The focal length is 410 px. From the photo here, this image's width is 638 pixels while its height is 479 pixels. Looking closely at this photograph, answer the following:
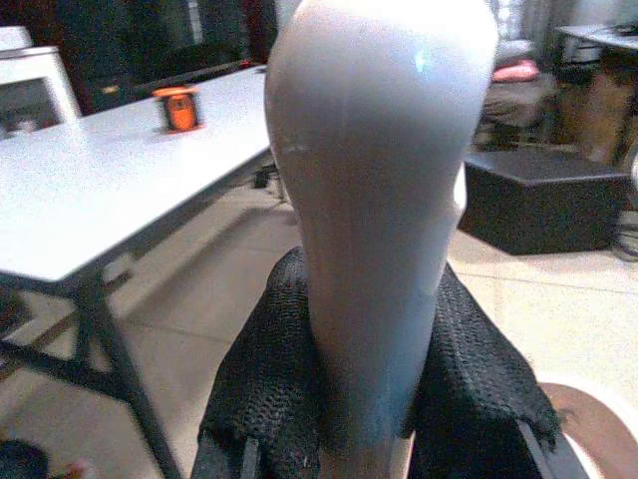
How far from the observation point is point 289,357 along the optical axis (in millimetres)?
61

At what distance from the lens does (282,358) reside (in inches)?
2.37

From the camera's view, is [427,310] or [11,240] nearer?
[427,310]

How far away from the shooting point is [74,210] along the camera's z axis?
518 millimetres

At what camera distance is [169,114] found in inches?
32.28

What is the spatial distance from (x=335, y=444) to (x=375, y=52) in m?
0.062

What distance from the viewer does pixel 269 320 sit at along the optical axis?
0.215 feet

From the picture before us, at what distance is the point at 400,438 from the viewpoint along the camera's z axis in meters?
0.070

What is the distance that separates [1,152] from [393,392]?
3.373 feet

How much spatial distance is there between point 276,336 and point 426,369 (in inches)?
0.96

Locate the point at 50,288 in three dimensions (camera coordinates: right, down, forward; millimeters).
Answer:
(-254, 46, 377)

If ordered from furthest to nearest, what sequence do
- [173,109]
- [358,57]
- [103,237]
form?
[173,109] → [103,237] → [358,57]

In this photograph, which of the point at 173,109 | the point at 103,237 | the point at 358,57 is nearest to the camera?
the point at 358,57

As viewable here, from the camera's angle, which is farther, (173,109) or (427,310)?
(173,109)

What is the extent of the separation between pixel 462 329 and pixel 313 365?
0.024 metres

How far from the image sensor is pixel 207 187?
1.817ft

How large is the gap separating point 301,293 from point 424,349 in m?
0.021

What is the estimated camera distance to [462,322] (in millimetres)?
66

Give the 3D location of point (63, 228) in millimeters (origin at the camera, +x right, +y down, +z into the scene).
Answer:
(-304, -14, 473)

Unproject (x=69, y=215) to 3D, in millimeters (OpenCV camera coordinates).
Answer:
(-317, -31, 506)

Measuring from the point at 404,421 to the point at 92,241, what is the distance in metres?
0.450

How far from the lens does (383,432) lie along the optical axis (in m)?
0.066
